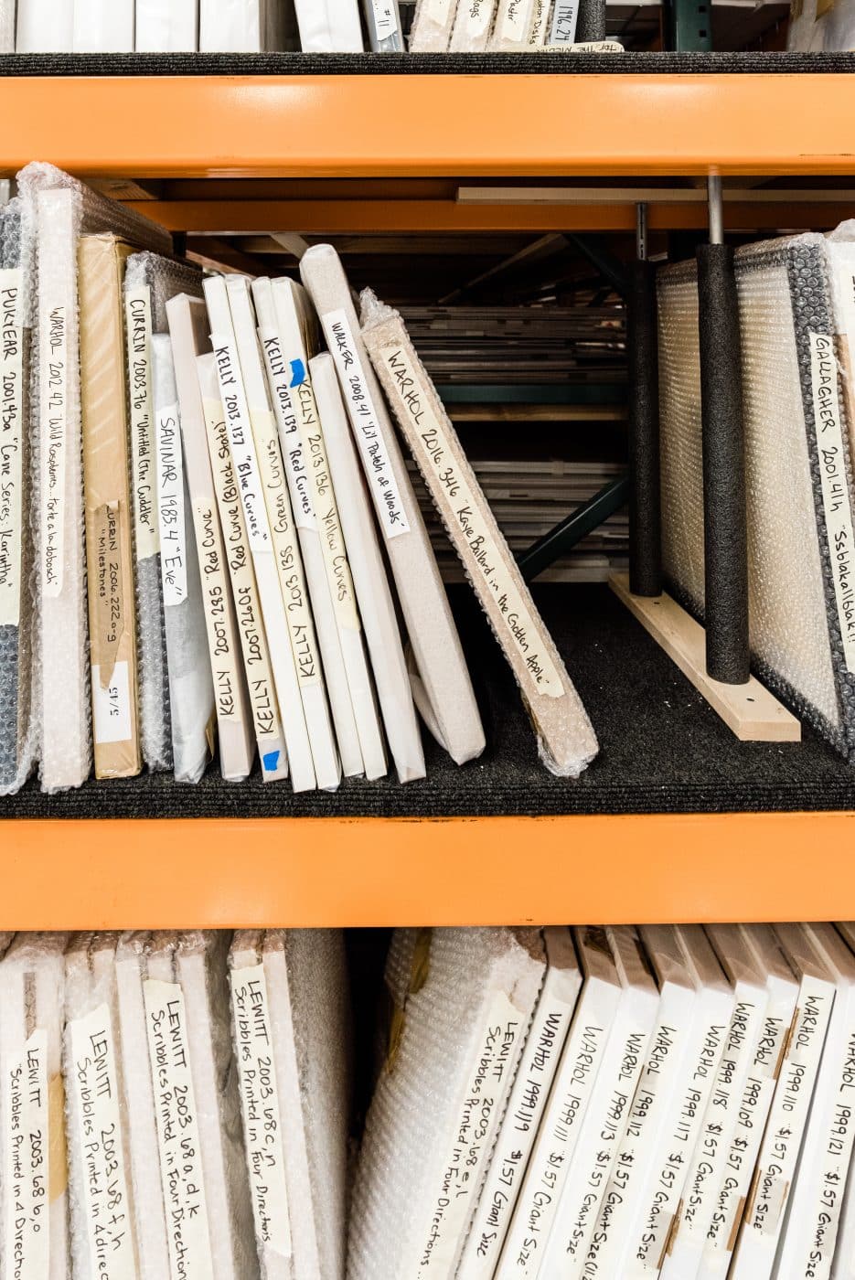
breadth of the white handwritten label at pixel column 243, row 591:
0.9 inches.
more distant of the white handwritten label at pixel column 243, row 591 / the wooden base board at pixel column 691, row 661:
The wooden base board.
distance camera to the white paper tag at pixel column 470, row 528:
37.3 inches.
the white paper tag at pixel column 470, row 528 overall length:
14.1 inches.
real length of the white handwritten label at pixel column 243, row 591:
13.9 inches.
